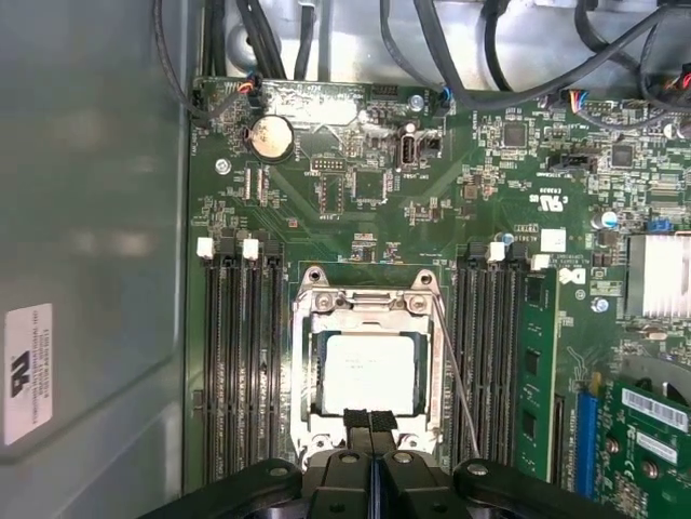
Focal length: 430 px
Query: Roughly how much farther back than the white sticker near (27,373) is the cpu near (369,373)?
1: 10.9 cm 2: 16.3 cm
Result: 1
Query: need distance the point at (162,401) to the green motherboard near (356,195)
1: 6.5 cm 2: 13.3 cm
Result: 2
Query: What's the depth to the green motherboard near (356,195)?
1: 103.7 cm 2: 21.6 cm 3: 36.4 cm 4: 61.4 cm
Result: 2
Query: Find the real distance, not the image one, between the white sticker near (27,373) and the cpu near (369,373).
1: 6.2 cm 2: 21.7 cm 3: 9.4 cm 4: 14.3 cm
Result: 4
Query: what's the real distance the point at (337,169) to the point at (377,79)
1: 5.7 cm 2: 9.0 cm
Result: 1
